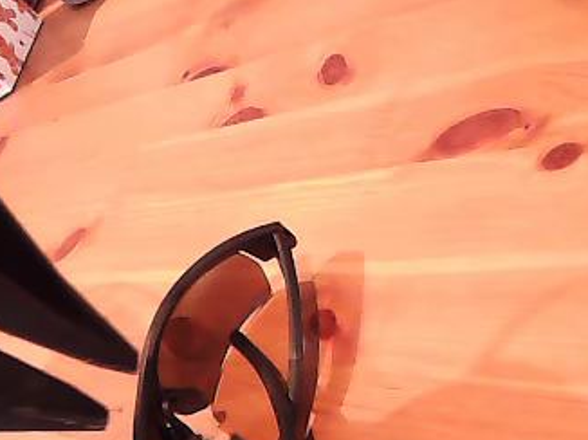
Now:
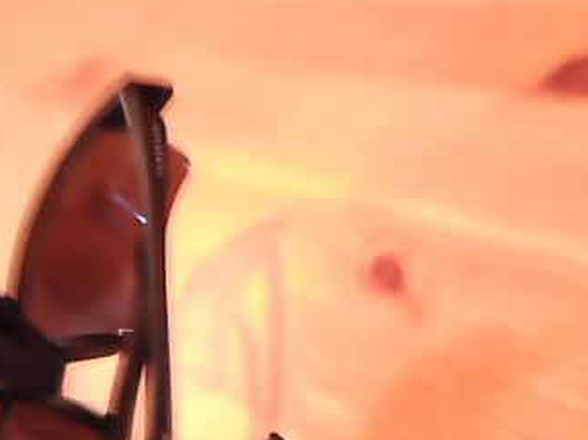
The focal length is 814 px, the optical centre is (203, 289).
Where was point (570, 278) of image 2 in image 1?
[469, 286]
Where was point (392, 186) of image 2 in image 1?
[319, 255]
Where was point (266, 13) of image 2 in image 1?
[212, 156]
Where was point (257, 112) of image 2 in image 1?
[208, 229]
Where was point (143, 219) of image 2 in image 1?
moved
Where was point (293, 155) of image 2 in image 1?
hidden
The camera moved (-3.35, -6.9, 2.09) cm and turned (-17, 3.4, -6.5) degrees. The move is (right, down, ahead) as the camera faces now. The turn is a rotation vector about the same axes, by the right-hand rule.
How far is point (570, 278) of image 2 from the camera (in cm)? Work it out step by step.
Same point in image 1: (469, 286)
Lens distortion: small
Without the rotation = (469, 286) rotated by (17, -3.4, 6.5) degrees = (438, 69)
Disparity in y = 69 - 278 = -209 px
Pixels from centre = 69 - 289 = -220 px
Depth = (focal length · move down - pixels from centre · move ahead) / disparity = (814 · (-6.9) - (-220) · 2.09) / (-209) = (-5616.6 - (-459.8)) / (-209) = -5156.8 / (-209) = 24.7 cm
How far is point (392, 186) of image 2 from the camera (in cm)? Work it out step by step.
Same point in image 1: (319, 255)
Lens distortion: small
Without the rotation = (319, 255) rotated by (17, -3.4, 6.5) degrees = (292, 16)
Disparity in y = 16 - 186 = -170 px
Pixels from centre = 16 - 289 = -273 px
Depth = (focal length · move down - pixels from centre · move ahead) / disparity = (814 · (-6.9) - (-273) · 2.09) / (-170) = (-5616.6 - (-570.57)) / (-170) = -5046.03 / (-170) = 29.7 cm
